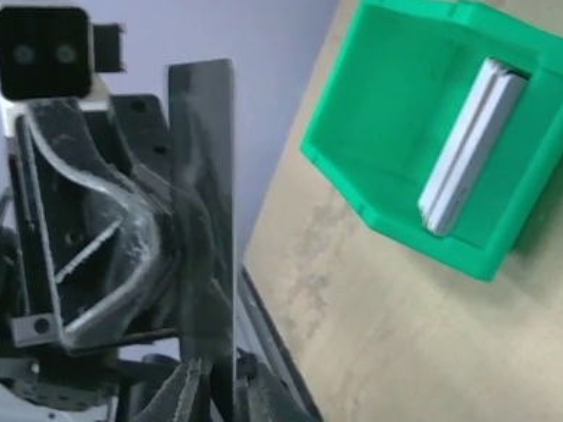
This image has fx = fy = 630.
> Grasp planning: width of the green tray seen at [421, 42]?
0.122 meters
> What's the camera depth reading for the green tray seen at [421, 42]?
0.433 meters
